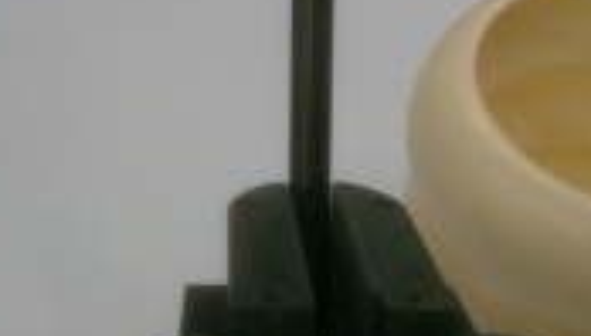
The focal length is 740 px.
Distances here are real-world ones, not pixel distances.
point 215,117 ↔ point 439,22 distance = 11.1 centimeters
point 140,103 ↔ point 59,72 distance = 4.8 centimeters
point 426,191 ↔ point 365,39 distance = 17.2 centimeters
foreground pick, point 42,242 vs point 140,103 = point 42,242
